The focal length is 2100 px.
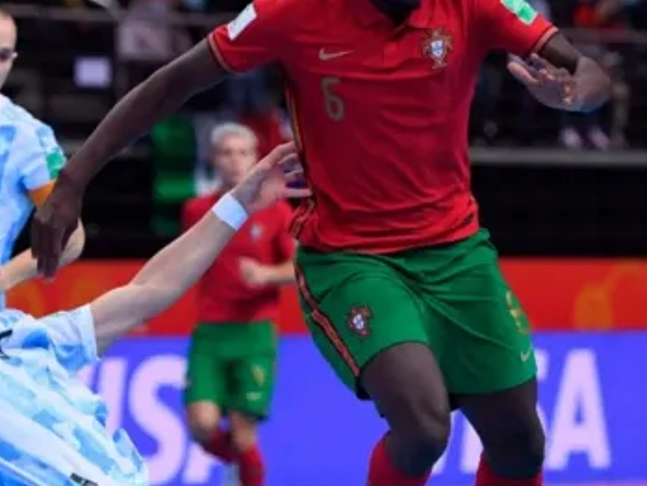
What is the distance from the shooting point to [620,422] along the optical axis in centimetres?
1377

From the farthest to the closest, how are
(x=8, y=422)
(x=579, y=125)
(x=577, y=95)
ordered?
(x=579, y=125)
(x=577, y=95)
(x=8, y=422)

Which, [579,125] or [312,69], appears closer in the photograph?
[312,69]

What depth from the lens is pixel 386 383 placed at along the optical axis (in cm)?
611

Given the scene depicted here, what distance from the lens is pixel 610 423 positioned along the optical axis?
13730 mm

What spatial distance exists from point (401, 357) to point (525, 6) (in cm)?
114

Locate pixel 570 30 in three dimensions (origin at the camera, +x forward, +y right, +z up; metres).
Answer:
(17.08, 1.99, 1.72)

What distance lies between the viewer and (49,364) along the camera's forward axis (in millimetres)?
5364

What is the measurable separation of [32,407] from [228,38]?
1.48 metres

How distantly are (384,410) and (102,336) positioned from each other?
1.01 m

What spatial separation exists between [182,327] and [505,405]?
6.49 meters

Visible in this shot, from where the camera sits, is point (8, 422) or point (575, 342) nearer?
point (8, 422)

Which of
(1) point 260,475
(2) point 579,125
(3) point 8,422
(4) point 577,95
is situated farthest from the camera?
(2) point 579,125

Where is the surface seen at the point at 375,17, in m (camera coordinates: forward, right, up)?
(6.27, 0.15, 0.67)

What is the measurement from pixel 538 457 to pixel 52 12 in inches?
355

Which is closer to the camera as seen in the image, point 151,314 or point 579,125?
point 151,314

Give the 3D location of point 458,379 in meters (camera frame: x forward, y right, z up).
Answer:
(6.42, 0.41, -0.41)

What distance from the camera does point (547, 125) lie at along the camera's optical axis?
1688 cm

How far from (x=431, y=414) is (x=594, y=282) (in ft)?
26.7

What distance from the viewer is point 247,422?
34.9ft

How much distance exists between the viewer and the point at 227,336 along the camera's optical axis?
423 inches

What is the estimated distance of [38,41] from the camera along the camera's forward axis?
50.0 ft

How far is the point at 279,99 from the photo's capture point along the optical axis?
15438mm
